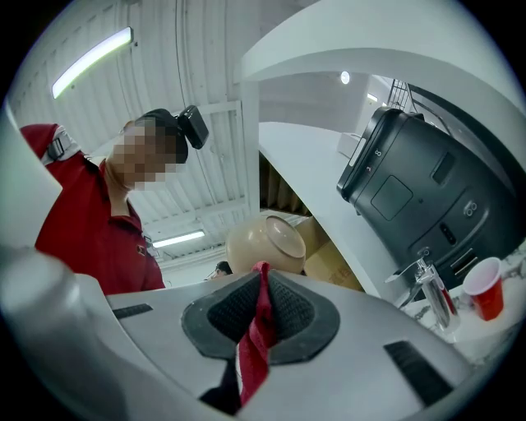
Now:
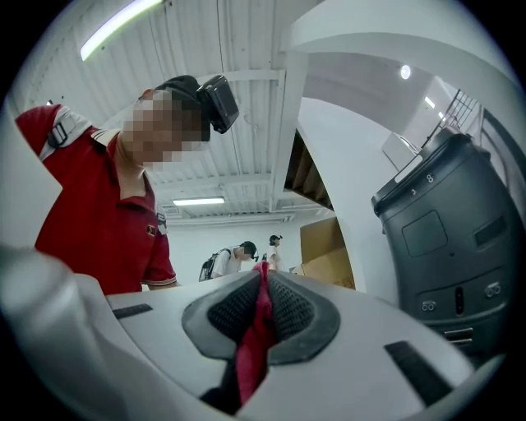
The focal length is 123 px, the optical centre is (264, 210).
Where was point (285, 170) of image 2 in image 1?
[257, 191]
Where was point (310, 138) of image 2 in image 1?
[273, 156]
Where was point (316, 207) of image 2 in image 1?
[295, 219]
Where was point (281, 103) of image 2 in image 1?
[241, 130]
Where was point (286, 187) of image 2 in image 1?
[262, 207]
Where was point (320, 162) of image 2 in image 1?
[286, 174]
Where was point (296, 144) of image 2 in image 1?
[261, 164]
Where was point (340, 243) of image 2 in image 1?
[325, 239]
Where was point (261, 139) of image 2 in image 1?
[229, 166]
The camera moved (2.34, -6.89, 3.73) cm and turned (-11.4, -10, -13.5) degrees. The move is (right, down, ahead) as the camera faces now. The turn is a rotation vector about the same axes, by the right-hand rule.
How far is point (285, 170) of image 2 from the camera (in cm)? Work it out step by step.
Same point in image 1: (257, 191)
Lens distortion: small
Corrected for the turn = (257, 191) rotated by (11.4, 10, 13.5) degrees = (287, 166)
Shift in y = 166 - 170 = -4 px, too small to triangulate
Estimated depth ≈ 212.7 cm
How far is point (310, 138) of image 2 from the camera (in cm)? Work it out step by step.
Same point in image 1: (273, 156)
Lens distortion: too large to triangulate
Estimated depth ≈ 111.8 cm
